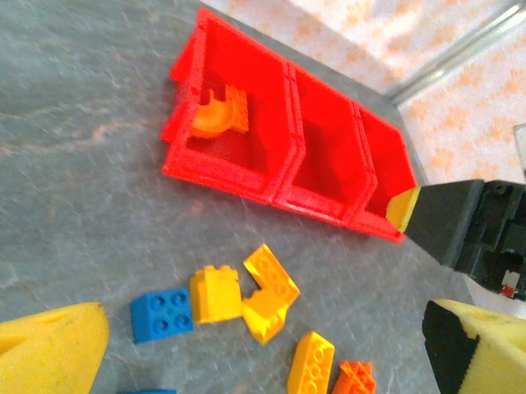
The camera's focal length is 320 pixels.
On which side, left or right, of the fingers is the yellow lego at [214, 287]?
A: right B: left

B

How far is the yellow brick at [261, 264] from my fingertips?
A: 494 millimetres B: 239 millimetres

B

Along the tool's pointing axis, how far past the tip is the yellow block at [264, 309]?
A: 151 millimetres B: 325 millimetres

A

Determine the left-right offset of the blue brick at [161, 313] from the fingertips.
A: 71 millimetres to the right B: 71 millimetres to the left

B

